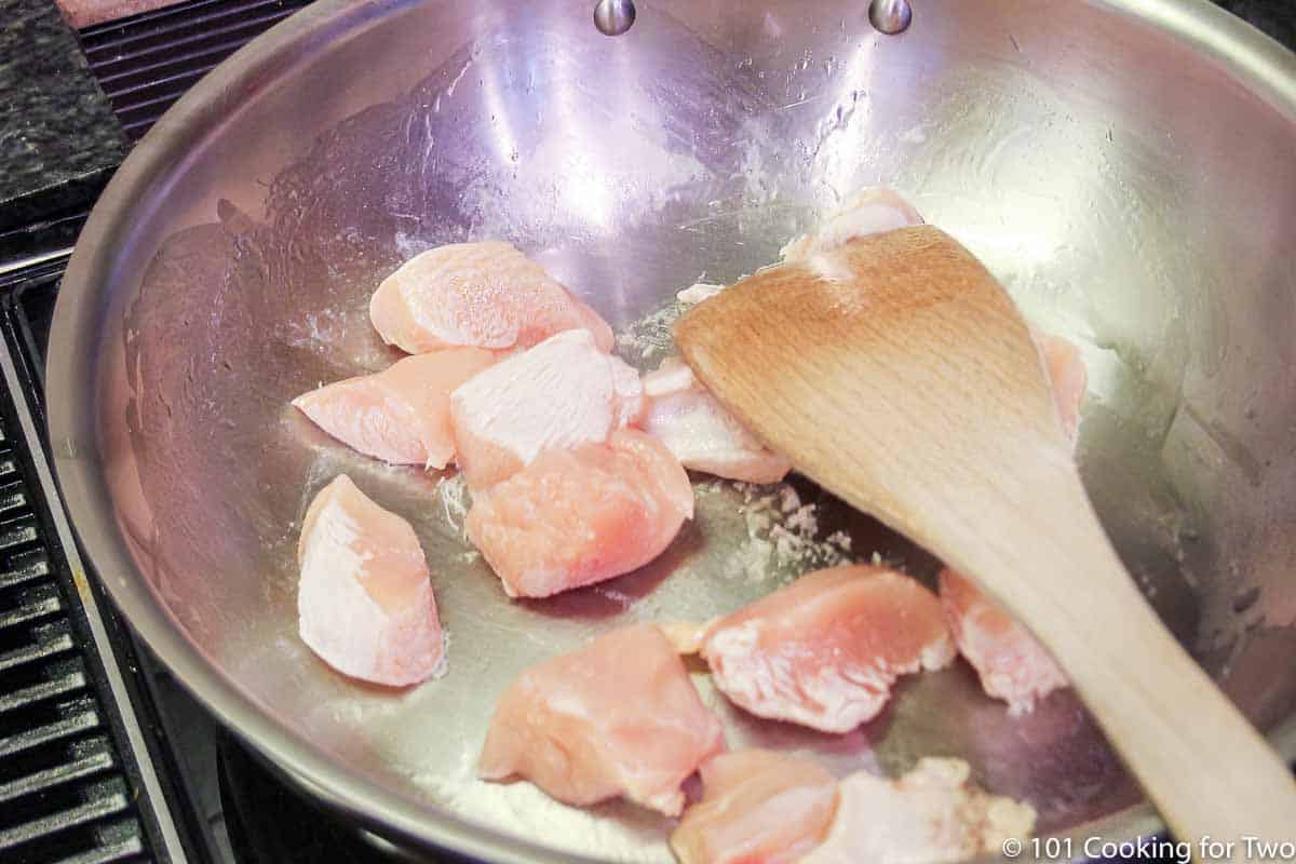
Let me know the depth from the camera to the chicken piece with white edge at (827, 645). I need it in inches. 14.1
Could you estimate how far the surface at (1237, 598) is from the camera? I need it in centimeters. 36.6
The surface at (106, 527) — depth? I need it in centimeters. 33.4
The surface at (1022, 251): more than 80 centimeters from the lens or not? no
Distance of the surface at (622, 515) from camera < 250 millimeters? no
